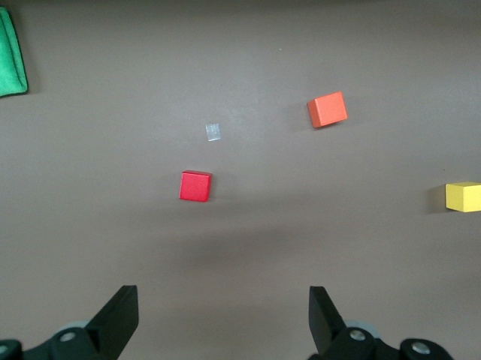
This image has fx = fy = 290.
**Question:** Should I advise someone starting from the small deep red matte cube at (194, 181) to search to the left in the image for the orange cube at (326, 109)?
a: no
b: yes
**Answer:** a

**Question:** Moving the center of a region of interest from the small deep red matte cube at (194, 181) over to the orange cube at (326, 109), is the horizontal move to the left or right?
a: left
b: right
**Answer:** b

